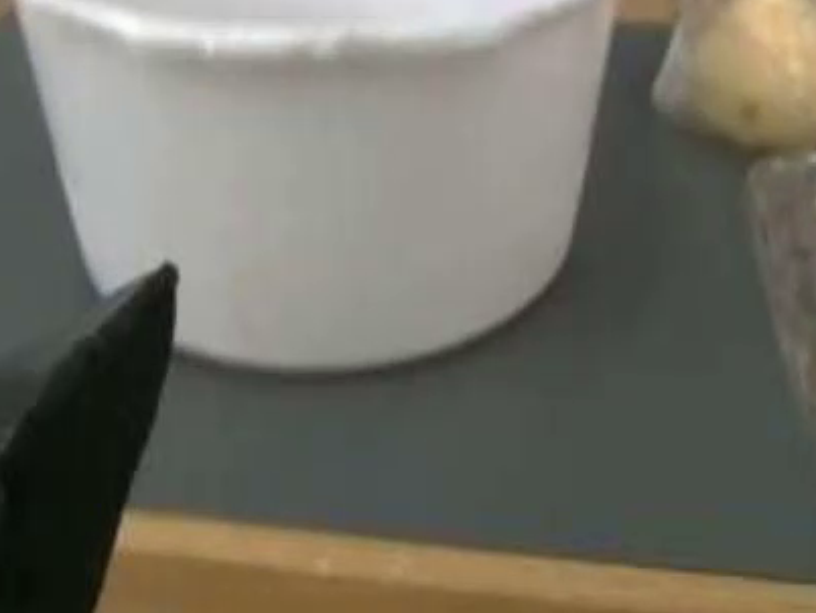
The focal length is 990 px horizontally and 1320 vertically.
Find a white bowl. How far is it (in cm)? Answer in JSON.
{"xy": [315, 57], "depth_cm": 25.6}
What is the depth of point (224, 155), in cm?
27.3
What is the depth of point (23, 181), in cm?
41.3
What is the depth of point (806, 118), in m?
0.443
